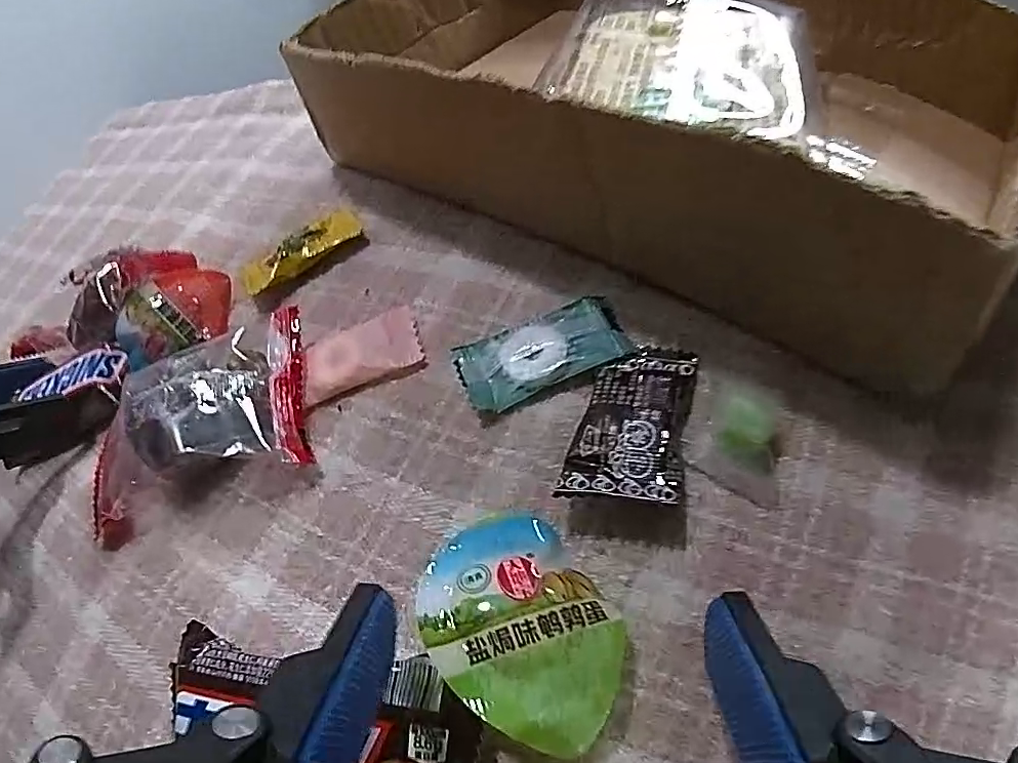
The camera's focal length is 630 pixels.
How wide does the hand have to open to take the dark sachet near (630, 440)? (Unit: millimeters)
25mm or so.
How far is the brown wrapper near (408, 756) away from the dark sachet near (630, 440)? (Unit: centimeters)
Somewhere around 8.6cm.
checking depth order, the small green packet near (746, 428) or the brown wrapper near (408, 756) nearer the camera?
That's the brown wrapper.
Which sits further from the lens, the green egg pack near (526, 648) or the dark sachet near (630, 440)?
the dark sachet
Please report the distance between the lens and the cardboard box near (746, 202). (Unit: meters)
0.125m from the camera.
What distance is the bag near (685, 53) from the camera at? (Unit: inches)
Estimated at 7.0in.
